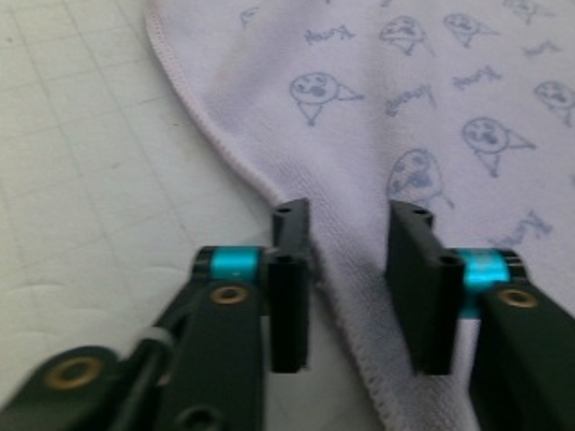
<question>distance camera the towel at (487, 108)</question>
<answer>16.0 cm</answer>
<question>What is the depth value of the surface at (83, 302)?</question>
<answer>10.1 cm</answer>
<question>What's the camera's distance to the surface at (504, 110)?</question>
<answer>16.1 cm</answer>
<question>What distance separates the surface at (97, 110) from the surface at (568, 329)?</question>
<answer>14.6 cm</answer>
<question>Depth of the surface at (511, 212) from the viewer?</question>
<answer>12.1 cm</answer>
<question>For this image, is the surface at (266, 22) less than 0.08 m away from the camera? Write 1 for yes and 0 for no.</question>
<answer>0</answer>
